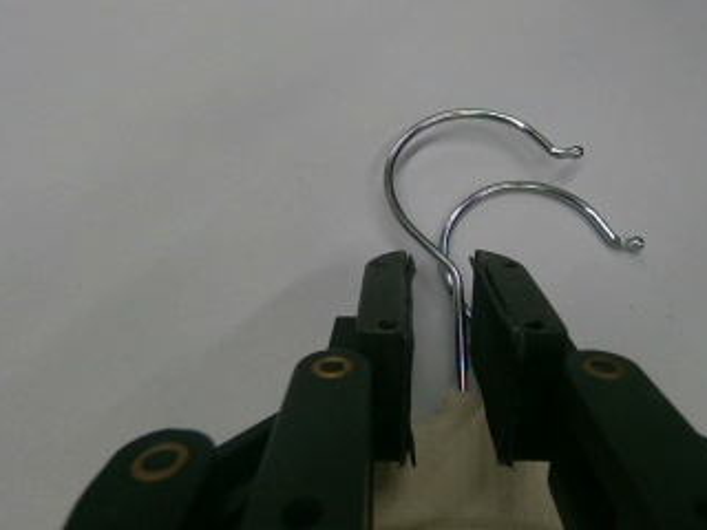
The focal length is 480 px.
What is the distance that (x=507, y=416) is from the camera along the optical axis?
0.07m

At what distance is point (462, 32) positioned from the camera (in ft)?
0.51

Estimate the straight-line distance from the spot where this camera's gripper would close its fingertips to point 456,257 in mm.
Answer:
14

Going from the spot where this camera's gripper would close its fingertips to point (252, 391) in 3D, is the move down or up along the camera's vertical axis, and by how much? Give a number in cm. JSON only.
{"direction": "down", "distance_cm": 2.0}

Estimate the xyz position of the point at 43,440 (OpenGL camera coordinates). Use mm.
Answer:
(-63, -36, -103)

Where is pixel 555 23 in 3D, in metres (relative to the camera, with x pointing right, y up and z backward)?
(0.068, 0.082, -0.156)

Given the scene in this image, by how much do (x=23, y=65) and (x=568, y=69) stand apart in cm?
16.5

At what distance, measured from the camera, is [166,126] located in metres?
0.14

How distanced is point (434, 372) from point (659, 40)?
0.14m

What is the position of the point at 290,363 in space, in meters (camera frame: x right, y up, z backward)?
(-0.014, -0.022, -0.109)

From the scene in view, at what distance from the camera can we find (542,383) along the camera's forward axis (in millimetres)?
67

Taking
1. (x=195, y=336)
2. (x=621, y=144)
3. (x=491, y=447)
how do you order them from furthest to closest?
(x=621, y=144) > (x=195, y=336) > (x=491, y=447)

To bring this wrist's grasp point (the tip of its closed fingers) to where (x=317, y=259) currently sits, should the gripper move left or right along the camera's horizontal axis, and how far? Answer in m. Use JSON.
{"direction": "left", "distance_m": 0.028}

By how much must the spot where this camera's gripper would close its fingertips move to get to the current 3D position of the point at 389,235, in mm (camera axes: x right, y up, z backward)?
(-9, 15, -10)

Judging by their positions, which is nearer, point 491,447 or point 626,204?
point 491,447

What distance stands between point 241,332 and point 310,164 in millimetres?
49

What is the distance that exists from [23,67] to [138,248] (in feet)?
0.24

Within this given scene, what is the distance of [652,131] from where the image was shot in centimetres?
13.7

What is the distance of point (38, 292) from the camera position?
4.60 inches

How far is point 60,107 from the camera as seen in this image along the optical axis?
140 mm

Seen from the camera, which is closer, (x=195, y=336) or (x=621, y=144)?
(x=195, y=336)

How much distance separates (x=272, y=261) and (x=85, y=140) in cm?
6.4

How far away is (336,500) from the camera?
4.6 centimetres

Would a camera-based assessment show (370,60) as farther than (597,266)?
Yes

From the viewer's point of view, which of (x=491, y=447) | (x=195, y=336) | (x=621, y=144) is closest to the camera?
(x=491, y=447)

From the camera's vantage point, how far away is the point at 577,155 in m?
0.13

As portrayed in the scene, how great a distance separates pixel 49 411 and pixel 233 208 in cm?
6.0
